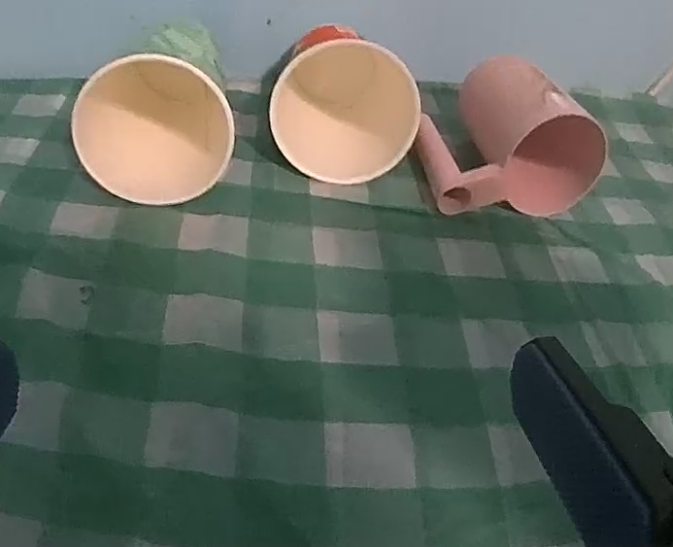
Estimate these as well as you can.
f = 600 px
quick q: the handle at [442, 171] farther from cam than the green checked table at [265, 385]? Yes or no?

Yes.

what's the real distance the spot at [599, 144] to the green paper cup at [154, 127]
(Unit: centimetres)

Approximately 27.4 cm.

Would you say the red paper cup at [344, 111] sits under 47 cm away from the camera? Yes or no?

Yes.

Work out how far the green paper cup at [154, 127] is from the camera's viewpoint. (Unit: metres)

Approximately 0.343 m.

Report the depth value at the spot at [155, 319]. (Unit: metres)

Approximately 0.258 m.

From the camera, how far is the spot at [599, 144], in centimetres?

Approximately 33.6 cm.

